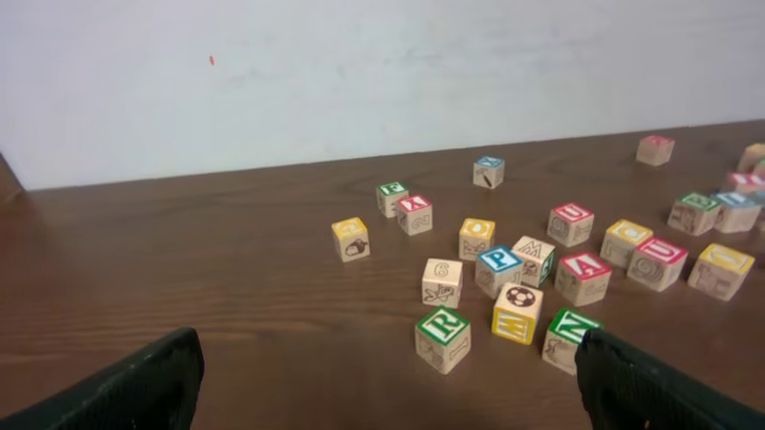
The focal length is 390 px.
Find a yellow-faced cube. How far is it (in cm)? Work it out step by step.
Location: (352, 234)
Opposite edges: (346, 220), (356, 259)
Apparent span = √((356 - 346)² + (259 - 220)²) = 40 px
Actual span ≈ 4.0 cm
Depth = focal length × actual span / apparent span = 390 × 4.0 / 40 = 39.0 cm
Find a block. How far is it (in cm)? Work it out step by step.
Location: (442, 330)
Opposite edges: (423, 358), (463, 318)
Apparent span = √((463 - 423)² + (358 - 318)²) = 57 px
Actual span ≈ 4.1 cm
Depth = focal length × actual span / apparent span = 390 × 4.1 / 57 = 28.1 cm
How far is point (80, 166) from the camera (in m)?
0.600
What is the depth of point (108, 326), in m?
0.341
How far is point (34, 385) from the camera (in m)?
0.294
